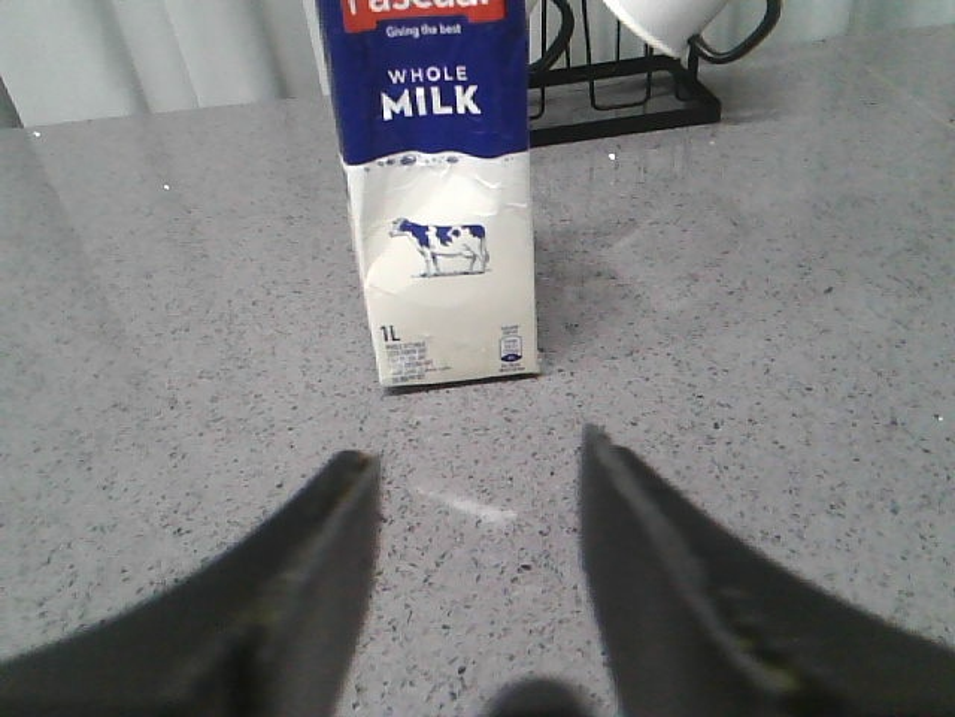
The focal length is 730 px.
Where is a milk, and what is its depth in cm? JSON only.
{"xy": [436, 196], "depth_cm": 28.2}
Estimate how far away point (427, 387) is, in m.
0.34
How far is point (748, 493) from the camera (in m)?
0.27
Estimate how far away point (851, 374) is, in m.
0.32
